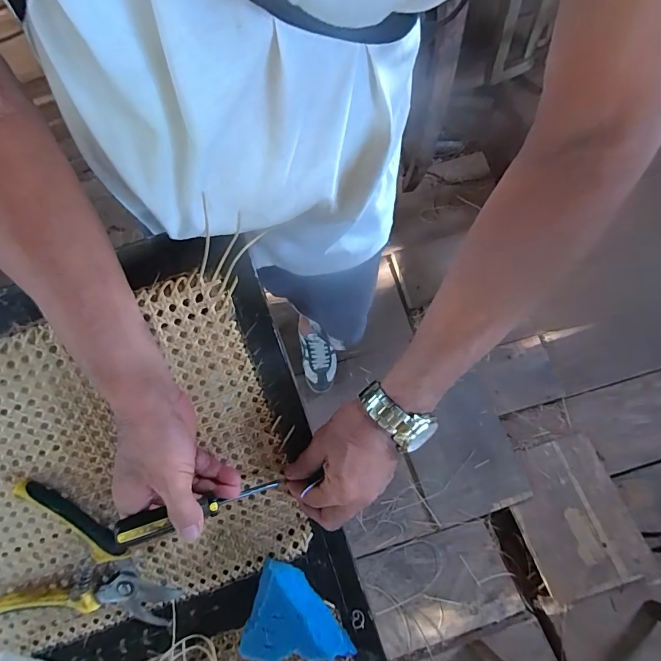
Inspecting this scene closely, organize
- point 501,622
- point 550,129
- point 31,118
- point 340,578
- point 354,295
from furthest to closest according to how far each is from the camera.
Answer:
1. point 501,622
2. point 354,295
3. point 340,578
4. point 31,118
5. point 550,129

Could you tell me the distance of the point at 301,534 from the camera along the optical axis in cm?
40.2

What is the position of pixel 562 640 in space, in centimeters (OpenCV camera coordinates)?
(60.6, 81.8, 103.6)

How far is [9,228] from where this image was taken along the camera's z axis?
25.7 cm

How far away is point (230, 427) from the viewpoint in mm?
387

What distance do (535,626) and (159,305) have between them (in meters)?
1.27

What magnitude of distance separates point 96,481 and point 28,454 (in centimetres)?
6.6

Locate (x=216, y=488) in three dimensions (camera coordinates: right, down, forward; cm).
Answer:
(-10.9, 15.0, 35.6)

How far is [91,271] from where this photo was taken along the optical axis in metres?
0.29

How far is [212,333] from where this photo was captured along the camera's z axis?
1.177 ft

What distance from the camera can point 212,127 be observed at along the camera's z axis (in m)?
0.25

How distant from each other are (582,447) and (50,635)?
1.33 m

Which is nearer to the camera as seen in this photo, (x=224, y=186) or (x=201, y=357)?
(x=224, y=186)

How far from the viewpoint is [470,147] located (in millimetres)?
1566

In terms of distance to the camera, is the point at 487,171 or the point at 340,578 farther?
the point at 487,171

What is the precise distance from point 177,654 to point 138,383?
0.930 ft

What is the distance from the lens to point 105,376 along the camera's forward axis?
0.28 metres

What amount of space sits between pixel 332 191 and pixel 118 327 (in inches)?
8.34

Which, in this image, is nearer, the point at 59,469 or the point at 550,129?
the point at 550,129

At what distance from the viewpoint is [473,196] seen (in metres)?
1.44

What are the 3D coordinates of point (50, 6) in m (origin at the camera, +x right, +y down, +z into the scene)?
(-0.149, -0.170, 0.208)

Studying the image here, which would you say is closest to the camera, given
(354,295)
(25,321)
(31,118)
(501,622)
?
(31,118)

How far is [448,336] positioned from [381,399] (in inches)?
3.04
